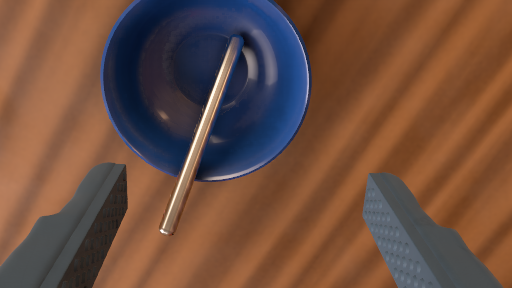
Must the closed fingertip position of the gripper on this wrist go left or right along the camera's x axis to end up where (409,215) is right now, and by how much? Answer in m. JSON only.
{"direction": "right", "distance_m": 0.046}

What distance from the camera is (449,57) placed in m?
0.330

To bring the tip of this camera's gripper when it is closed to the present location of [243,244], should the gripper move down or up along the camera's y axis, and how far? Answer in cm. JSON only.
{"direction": "down", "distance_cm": 6.1}

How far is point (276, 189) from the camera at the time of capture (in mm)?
359

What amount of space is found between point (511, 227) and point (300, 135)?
183 millimetres

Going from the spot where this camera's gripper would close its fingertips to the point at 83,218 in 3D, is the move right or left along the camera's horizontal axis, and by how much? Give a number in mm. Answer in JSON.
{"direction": "left", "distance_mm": 42}

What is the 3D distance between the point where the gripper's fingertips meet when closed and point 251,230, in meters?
0.208

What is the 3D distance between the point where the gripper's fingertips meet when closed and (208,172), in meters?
0.137

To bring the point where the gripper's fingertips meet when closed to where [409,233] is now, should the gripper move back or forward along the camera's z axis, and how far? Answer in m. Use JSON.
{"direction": "back", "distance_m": 0.039}

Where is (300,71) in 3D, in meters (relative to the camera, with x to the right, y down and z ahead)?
(0.026, -0.042, 0.285)

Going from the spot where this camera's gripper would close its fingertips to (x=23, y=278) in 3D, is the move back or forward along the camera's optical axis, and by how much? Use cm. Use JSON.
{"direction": "back", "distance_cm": 6.7}

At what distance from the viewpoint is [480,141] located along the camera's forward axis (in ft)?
1.156

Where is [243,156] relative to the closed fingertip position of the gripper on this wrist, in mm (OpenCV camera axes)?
(-5, -8, 141)

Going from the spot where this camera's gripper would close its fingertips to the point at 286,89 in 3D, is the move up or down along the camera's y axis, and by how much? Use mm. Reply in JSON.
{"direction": "up", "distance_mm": 50}

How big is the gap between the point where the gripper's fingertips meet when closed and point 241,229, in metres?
0.207

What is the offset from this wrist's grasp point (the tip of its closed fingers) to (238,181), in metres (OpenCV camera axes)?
(-0.010, 0.011, 0.188)

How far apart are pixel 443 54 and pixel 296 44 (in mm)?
117

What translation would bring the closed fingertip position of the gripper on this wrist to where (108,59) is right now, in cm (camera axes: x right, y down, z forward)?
(-7.9, -6.3, 10.4)

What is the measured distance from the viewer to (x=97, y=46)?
31.8cm

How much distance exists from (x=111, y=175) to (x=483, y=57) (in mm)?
276
